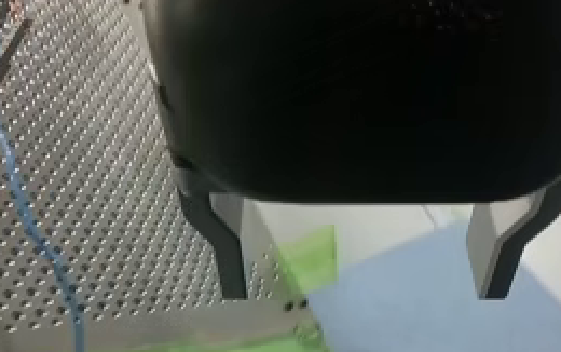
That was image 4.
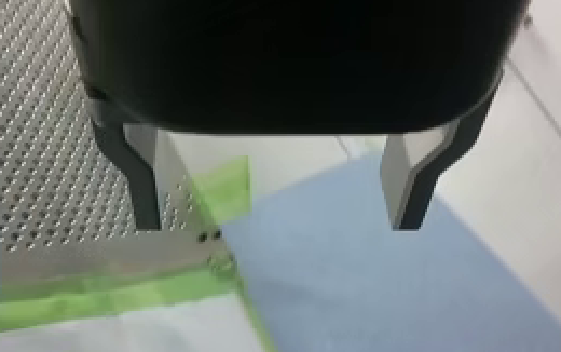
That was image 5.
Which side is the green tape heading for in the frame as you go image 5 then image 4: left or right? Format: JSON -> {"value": "right"}
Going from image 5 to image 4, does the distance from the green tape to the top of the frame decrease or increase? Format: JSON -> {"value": "increase"}
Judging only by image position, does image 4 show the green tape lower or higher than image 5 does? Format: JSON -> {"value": "lower"}
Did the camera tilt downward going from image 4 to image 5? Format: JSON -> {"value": "yes"}
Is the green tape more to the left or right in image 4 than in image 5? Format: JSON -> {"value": "right"}
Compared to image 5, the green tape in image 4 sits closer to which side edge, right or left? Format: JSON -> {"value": "right"}
